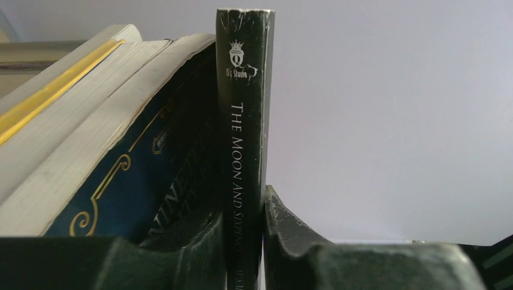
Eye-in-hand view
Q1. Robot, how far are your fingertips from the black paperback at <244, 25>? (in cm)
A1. 9.6

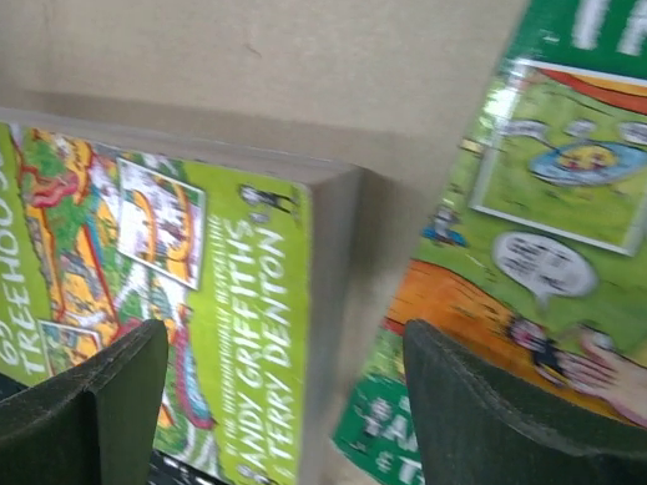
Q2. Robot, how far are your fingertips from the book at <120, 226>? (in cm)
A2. 8.7

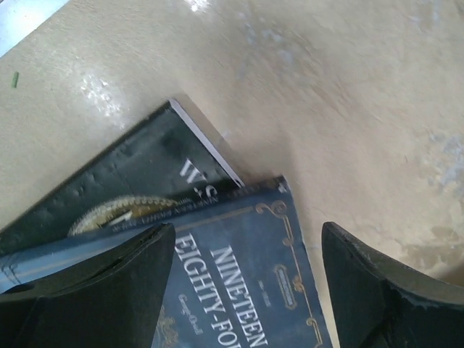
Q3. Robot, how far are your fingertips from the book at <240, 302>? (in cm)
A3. 8.4

